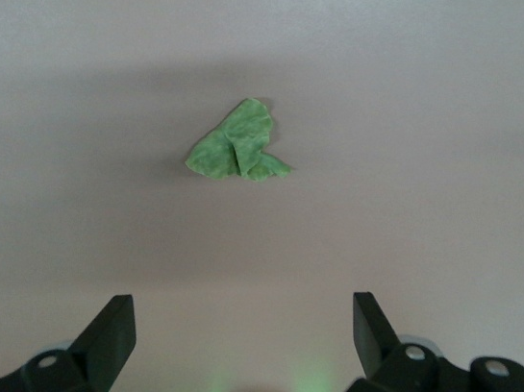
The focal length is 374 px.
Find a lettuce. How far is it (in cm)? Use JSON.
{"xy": [236, 155], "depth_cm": 46.0}
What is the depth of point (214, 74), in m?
0.437
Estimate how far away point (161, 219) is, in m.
0.503
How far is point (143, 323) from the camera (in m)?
0.565
